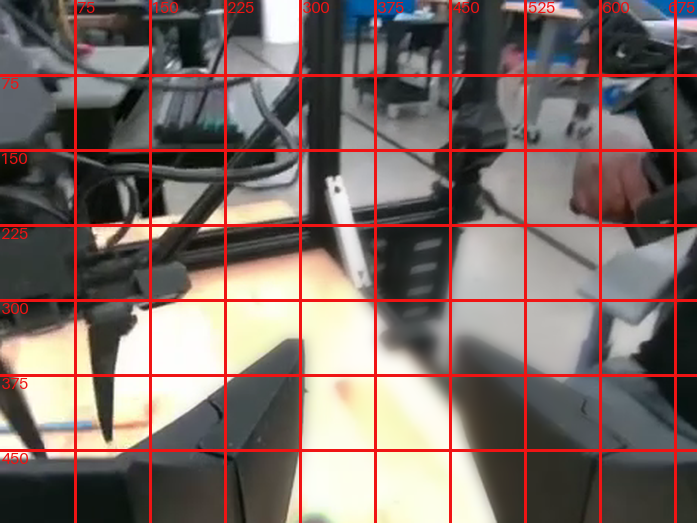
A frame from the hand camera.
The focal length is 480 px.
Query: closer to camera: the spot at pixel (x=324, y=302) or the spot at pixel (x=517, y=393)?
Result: the spot at pixel (x=517, y=393)
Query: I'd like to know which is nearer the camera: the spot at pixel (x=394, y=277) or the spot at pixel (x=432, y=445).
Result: the spot at pixel (x=432, y=445)
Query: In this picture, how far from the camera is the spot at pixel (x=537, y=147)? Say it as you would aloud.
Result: three thousand eight hundred thirty-five millimetres
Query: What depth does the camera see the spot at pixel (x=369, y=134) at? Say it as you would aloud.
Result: three thousand eight hundred eighty-one millimetres
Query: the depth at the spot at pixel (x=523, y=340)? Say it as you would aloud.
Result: one thousand eight hundred twelve millimetres
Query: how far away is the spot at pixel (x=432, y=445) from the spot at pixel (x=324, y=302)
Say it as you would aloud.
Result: two hundred twenty millimetres
